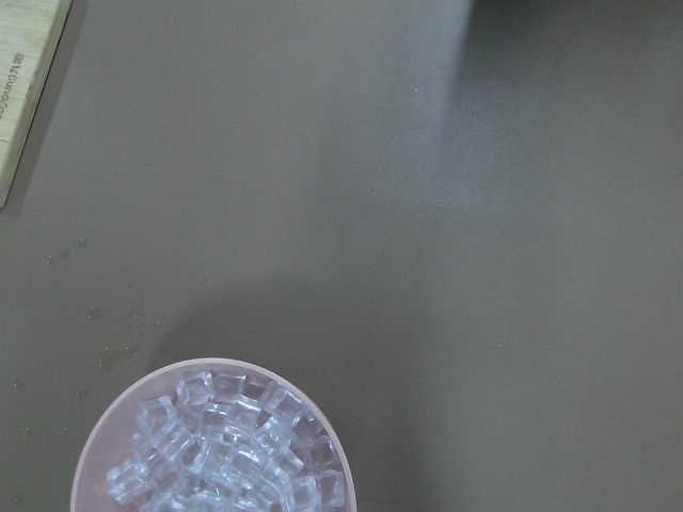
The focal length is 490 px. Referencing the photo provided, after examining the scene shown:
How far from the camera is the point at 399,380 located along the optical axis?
415 mm

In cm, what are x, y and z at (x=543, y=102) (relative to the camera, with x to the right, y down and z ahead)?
(17.7, -13.4, 43.4)

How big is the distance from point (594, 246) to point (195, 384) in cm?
33.9

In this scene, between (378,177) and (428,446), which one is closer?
(428,446)

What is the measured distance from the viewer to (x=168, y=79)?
0.493m

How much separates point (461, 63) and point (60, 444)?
0.507 m

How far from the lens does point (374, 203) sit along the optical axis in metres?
0.442

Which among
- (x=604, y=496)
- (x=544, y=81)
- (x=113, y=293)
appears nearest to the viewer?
(x=604, y=496)

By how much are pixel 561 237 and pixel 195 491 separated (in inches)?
13.85

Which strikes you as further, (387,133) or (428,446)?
(387,133)

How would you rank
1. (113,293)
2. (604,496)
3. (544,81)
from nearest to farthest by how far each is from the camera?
(604,496) < (544,81) < (113,293)

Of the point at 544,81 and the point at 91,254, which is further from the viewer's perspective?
the point at 91,254

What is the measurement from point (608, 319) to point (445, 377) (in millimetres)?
139

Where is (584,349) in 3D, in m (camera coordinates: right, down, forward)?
(0.195, 0.077, 0.398)

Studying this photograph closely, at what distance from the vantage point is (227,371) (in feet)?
1.195

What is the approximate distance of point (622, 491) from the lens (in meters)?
0.378

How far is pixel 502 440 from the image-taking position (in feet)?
1.302

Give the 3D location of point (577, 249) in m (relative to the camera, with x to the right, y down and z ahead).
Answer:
(0.196, -0.004, 0.411)

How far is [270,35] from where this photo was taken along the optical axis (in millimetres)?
484

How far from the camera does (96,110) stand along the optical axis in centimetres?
49.9

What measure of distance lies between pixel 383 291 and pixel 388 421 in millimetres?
109

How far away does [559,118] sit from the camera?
0.430 meters

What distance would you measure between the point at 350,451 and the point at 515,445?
134 millimetres
